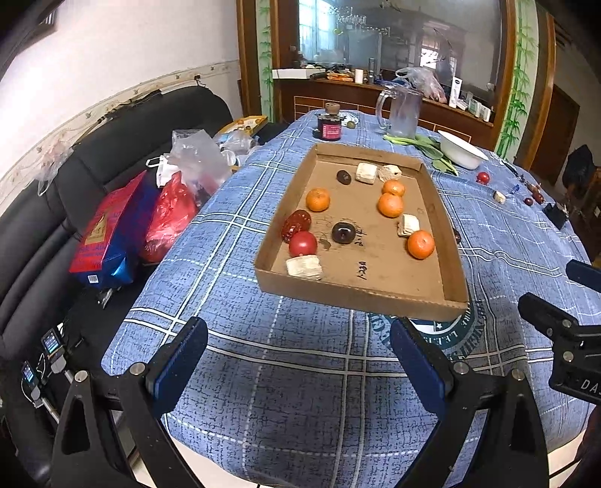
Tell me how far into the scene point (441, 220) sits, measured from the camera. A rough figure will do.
10 in.

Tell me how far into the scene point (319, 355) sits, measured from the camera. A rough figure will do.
7 in.

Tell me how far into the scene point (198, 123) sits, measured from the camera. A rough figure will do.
39 in.

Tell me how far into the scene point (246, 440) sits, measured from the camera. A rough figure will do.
5 in.

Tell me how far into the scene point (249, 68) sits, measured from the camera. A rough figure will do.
44 in.

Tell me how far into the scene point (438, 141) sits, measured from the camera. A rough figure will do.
21 in.

